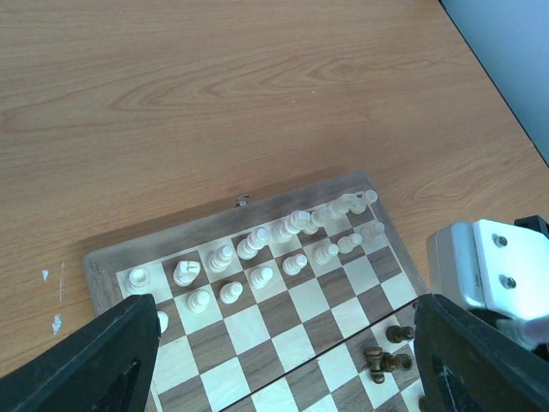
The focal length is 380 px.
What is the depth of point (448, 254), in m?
0.184
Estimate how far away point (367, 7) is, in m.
0.599
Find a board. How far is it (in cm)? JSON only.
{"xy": [226, 353], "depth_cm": 29.0}
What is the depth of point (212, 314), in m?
0.299
